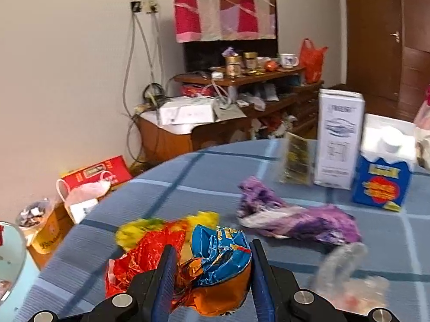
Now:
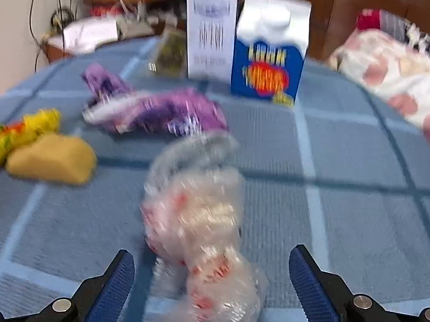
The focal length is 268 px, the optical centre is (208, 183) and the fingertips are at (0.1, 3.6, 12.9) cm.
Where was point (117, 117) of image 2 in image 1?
[274, 225]
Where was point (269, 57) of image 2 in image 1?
[385, 172]
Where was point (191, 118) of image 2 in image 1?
[338, 232]
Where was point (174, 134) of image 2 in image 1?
[322, 243]
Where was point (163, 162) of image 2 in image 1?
[328, 270]
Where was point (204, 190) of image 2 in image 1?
[366, 294]
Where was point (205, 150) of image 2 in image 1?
[350, 259]
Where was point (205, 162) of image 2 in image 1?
[351, 268]
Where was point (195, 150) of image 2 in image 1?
[346, 259]
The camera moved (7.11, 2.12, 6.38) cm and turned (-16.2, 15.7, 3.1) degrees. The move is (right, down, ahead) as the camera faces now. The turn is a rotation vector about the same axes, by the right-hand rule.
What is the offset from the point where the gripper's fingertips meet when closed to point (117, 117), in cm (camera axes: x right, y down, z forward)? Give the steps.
Same point in image 1: (274, 225)
Lens distortion: too large to triangulate
Estimated depth ≈ 21.7 cm
Right of the camera ≈ -7.9 cm
Down from the camera ≈ -5.7 cm
From the fingertips = (right, down, depth) - fingertips = (-7.9, -5.7, 21.7) - (0.1, 3.6, 12.9) = (-8.0, -9.3, 8.8) cm
Is that point where the fingertips would close? no
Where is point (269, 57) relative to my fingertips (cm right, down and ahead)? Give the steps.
Same point in image 1: (385, 172)
Lens distortion: too large to triangulate
Estimated depth ≈ 24.5 cm
Right of the camera ≈ 6.1 cm
Down from the camera ≈ -12.7 cm
From the fingertips = (right, down, depth) - fingertips = (6.1, -12.7, 24.5) - (0.1, 3.6, 12.9) = (6.0, -16.3, 11.6) cm
Is that point where the fingertips would close? no
